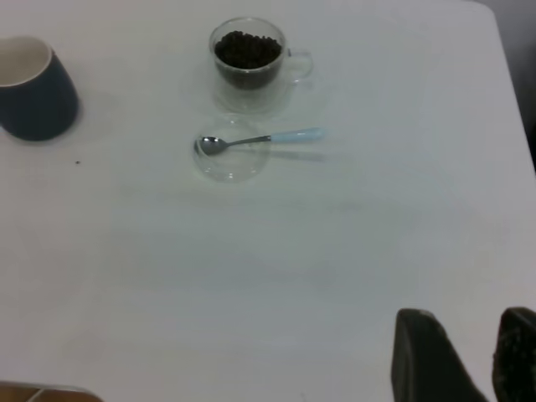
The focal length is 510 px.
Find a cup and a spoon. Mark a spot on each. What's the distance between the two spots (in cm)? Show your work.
Cup: pixel (38, 92), depth ≈ 53.3 cm
Spoon: pixel (213, 146), depth ≈ 58.5 cm
Offset in the image plane ≈ 18.3 cm
Depth offset = 58.5 − 53.3 = 5.2 cm
Straight-line distance = √(offset in the image plane² + depth offset²) = √(18.3² + 5.2²) = 19.0 cm
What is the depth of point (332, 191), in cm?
55.8
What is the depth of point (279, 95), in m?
0.63
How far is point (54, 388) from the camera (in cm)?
45.2
